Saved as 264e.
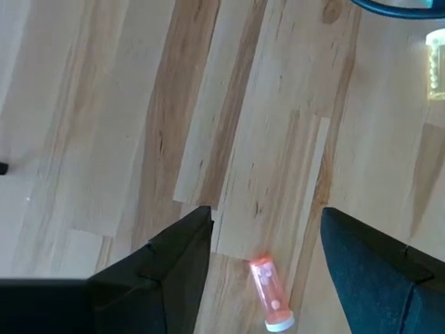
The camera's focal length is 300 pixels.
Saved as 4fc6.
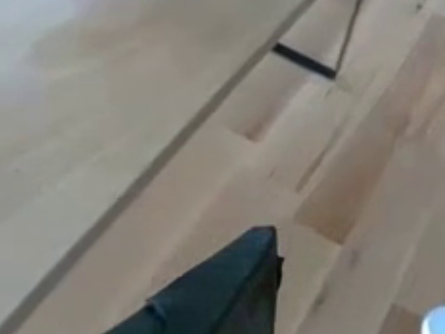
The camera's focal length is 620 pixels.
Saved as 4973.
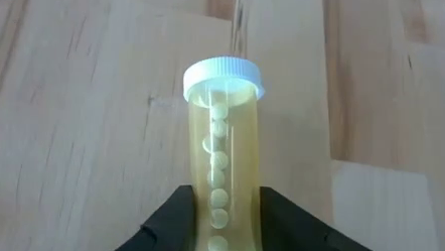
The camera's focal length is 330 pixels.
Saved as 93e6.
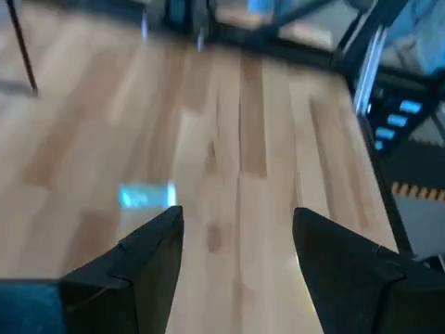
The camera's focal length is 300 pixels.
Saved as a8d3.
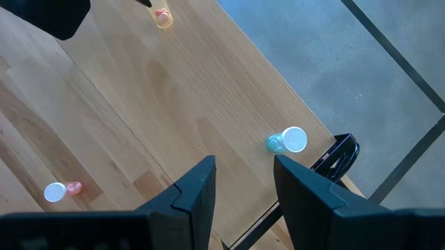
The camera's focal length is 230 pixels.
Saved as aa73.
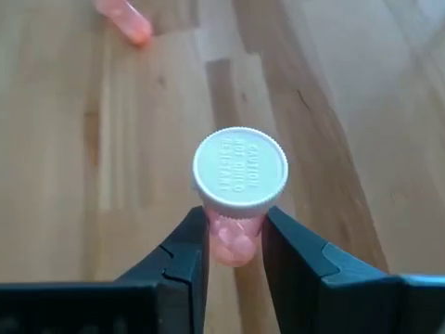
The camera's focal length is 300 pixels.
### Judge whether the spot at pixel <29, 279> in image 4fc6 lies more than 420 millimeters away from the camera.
no

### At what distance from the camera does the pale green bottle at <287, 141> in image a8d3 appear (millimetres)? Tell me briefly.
Estimated at 228 millimeters.

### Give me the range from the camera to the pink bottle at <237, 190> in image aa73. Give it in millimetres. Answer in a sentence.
The camera is 77 millimeters from the pink bottle at <237, 190> in image aa73.

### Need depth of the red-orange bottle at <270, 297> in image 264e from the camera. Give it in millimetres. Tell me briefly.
Estimated at 283 millimeters.

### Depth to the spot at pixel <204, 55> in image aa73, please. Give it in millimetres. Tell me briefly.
About 249 millimeters from the camera.

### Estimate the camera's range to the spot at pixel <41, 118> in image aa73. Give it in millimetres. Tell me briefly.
Depth: 240 millimeters.

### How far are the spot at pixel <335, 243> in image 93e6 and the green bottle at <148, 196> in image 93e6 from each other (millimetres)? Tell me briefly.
~306 millimeters

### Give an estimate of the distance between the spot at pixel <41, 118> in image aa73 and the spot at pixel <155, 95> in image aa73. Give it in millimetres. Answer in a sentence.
I get 98 millimeters.

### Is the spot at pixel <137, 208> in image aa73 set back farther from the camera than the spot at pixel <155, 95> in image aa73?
no

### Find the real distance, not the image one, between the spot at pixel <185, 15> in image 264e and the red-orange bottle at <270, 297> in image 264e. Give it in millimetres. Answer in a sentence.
It comes to 286 millimeters.

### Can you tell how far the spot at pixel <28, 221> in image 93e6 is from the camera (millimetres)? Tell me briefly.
Approximately 309 millimeters.

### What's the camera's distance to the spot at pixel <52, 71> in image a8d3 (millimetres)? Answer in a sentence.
The spot at pixel <52, 71> in image a8d3 sits about 406 millimeters away.

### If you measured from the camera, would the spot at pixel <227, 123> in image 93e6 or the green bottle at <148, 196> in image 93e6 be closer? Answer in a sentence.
The green bottle at <148, 196> in image 93e6 is nearer.

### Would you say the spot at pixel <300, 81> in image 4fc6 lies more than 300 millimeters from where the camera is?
yes

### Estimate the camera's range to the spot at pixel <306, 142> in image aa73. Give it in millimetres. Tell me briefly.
Around 210 millimeters.

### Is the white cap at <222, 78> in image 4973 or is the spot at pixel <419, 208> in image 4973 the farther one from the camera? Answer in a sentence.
The spot at pixel <419, 208> in image 4973, it's more distant.

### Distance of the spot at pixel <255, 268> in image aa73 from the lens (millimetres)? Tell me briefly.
Somewhere near 182 millimeters.

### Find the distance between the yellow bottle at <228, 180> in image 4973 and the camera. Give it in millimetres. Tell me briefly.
Depth: 93 millimeters.

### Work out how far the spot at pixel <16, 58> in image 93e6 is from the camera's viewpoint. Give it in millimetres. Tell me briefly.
Roughly 444 millimeters from the viewpoint.

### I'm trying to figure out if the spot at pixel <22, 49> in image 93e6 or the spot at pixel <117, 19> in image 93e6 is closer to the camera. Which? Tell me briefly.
Should be the spot at pixel <22, 49> in image 93e6.

